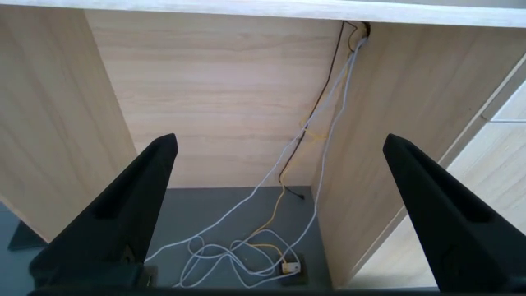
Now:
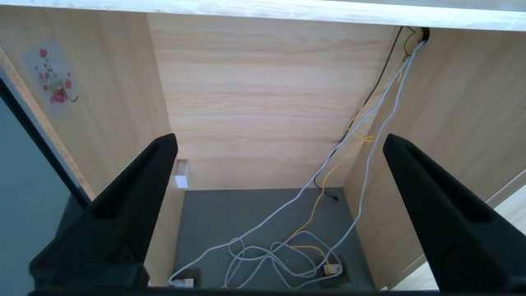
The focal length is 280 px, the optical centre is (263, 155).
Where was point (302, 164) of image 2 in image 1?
[265, 163]
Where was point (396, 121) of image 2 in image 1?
[345, 118]
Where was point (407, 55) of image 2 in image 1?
[351, 51]
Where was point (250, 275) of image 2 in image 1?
[206, 273]
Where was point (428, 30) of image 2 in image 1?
[369, 25]
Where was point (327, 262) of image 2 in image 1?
[284, 261]
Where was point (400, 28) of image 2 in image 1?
[342, 24]
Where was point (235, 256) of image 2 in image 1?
[193, 254]
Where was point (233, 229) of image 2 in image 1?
[194, 227]
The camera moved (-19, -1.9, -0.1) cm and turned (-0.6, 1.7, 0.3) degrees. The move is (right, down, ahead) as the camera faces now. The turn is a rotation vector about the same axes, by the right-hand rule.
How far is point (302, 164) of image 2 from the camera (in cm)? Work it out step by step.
Same point in image 1: (265, 163)
Lens distortion: small
Corrected for the turn = (265, 163) rotated by (0.6, -1.7, -0.3) degrees = (257, 160)
Parallax in x = 257 - 302 = -45 px
Pixels from centre = 257 - 263 = -6 px
Depth = (focal length * move right - pixels from centre * move ahead) / parallax = (280 * (-19) - (-6) * (-0.1)) / (-45) = (-5320 - 0.6) / (-45) = -5320.6 / (-45) = 118.2 cm
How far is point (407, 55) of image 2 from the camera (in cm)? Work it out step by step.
Same point in image 1: (351, 51)
Lens distortion: small
Corrected for the turn = (351, 51) rotated by (0.6, -1.7, -0.3) degrees = (342, 48)
Parallax in x = 342 - 407 = -65 px
Pixels from centre = 342 - 263 = 79 px
Depth = (focal length * move right - pixels from centre * move ahead) / parallax = (280 * (-19) - 79 * (-0.1)) / (-65) = (-5320 - (-7.9)) / (-65) = -5312.1 / (-65) = 81.7 cm
